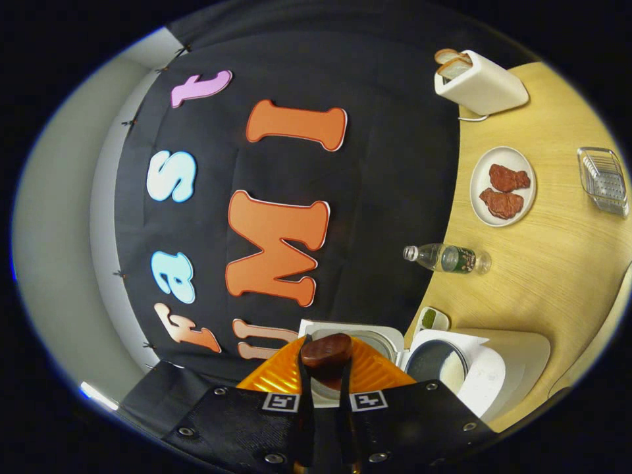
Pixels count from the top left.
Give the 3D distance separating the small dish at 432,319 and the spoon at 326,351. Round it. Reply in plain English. Straight-line distance, the small dish at 432,319 to the spoon at 326,351: 63 centimeters.
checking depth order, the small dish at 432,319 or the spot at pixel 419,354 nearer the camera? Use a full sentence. Depth-wise, of the small dish at 432,319 and the spot at pixel 419,354, the nearer is the spot at pixel 419,354.
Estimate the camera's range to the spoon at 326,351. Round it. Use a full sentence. From the look of it, the spoon at 326,351 is 9 centimeters from the camera.
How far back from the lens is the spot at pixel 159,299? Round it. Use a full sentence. The camera sees the spot at pixel 159,299 at a depth of 72 centimeters.
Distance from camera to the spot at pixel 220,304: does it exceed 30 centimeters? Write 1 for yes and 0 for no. 1
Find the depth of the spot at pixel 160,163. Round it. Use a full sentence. The depth at the spot at pixel 160,163 is 58 centimeters.
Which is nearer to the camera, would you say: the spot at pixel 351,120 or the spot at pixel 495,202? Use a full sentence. Between the spot at pixel 351,120 and the spot at pixel 495,202, the lens is nearest to the spot at pixel 495,202.
